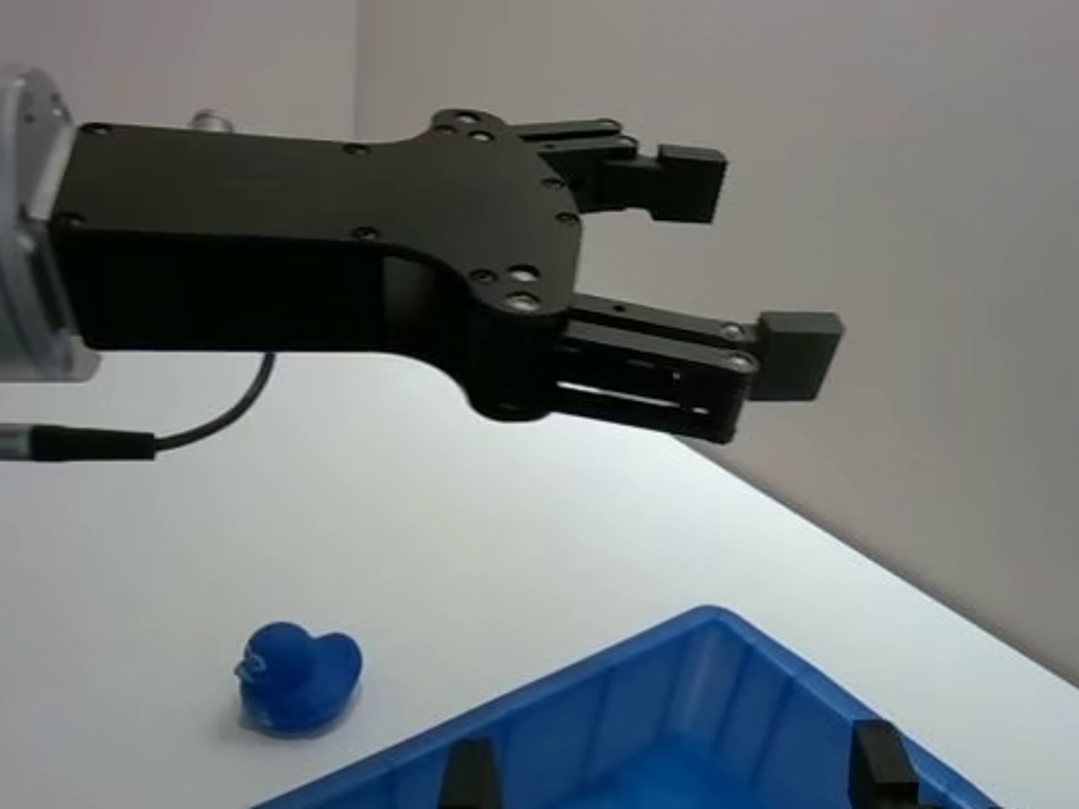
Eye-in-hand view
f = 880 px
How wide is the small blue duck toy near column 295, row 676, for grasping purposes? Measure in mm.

48 millimeters.

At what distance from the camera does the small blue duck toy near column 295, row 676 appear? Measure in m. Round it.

0.37 meters.

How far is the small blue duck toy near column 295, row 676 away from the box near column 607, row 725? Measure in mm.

134 millimeters.

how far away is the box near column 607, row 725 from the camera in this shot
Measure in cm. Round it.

35 centimeters.

